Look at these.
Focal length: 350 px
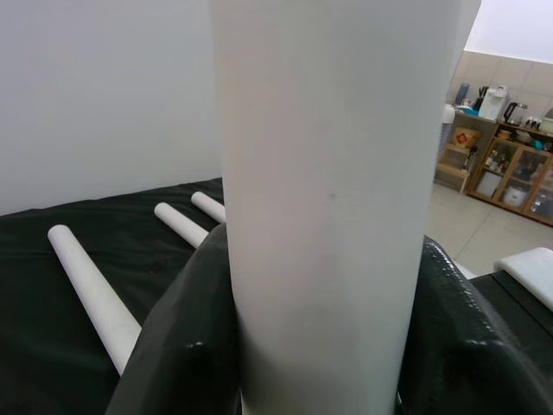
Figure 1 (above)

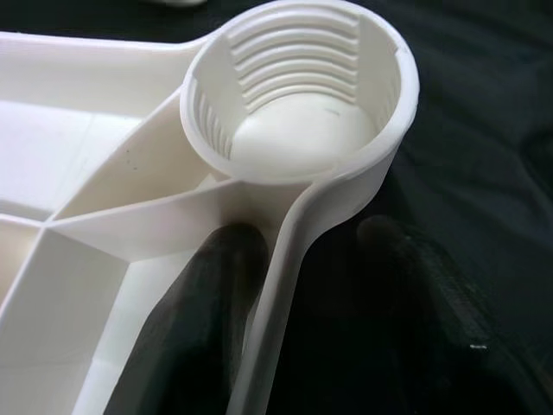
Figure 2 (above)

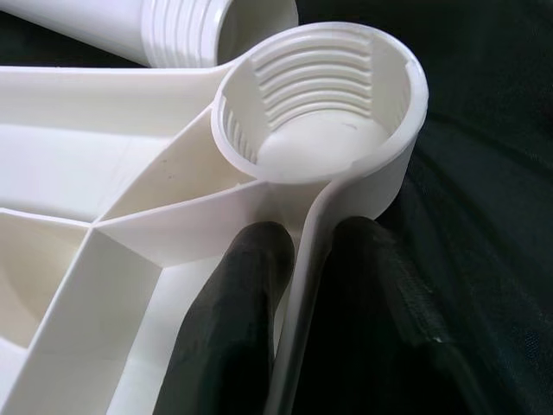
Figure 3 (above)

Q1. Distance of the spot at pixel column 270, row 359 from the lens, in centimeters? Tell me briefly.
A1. That's 6.1 cm.

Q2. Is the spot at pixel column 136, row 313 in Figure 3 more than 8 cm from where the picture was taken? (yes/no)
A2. Yes

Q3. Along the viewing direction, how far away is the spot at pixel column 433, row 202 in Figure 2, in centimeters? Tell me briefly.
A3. 10.5 cm or so.

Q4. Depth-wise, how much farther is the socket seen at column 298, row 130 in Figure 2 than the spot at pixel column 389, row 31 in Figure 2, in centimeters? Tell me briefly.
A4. Around 3.1 cm, I think.

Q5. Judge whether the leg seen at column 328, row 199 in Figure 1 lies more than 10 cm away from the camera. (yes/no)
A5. No

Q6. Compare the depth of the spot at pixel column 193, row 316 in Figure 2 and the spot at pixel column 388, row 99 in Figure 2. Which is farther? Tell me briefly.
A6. Looks like the spot at pixel column 388, row 99 in Figure 2.

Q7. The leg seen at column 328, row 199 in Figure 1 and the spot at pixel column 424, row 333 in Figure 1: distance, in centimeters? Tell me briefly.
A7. About 2.9 cm apart.

